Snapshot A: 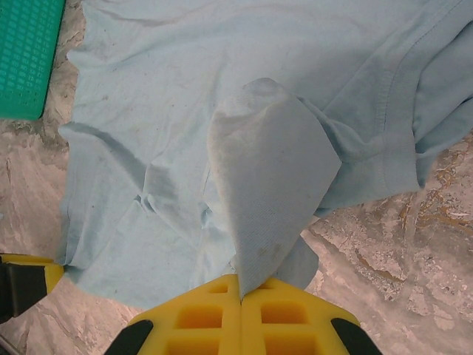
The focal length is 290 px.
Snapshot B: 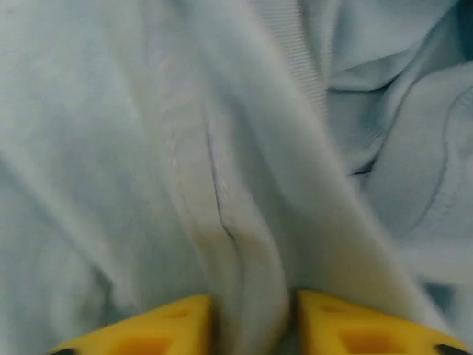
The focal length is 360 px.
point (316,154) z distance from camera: 3.1 in
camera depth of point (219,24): 3.4 in
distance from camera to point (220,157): 3.3 in
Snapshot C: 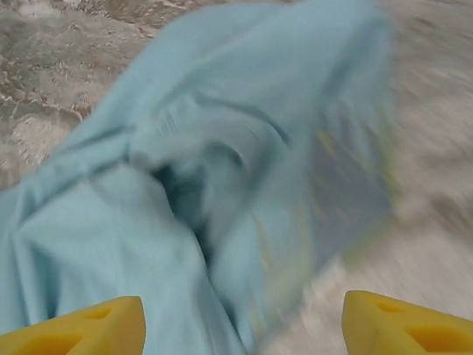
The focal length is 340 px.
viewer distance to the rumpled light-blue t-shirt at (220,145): 7.3 in
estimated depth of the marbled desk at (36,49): 10.9 in
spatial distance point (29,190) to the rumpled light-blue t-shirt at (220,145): 5.0 in
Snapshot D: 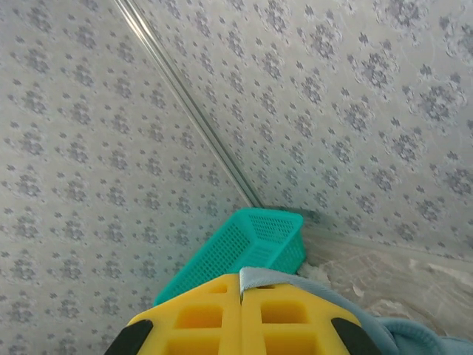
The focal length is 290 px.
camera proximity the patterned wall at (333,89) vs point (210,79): the patterned wall at (333,89)
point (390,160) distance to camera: 18.6 in
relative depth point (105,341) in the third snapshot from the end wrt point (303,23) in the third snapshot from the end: -1.0 in
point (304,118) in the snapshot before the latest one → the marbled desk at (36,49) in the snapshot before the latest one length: 9.0 in
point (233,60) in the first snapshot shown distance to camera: 12.4 in
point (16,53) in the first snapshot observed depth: 17.1 in
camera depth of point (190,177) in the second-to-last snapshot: 7.9 in
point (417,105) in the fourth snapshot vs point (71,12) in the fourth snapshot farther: point (71,12) in the fourth snapshot
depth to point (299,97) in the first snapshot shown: 10.2 in
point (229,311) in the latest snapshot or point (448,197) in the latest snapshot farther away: point (448,197) in the latest snapshot
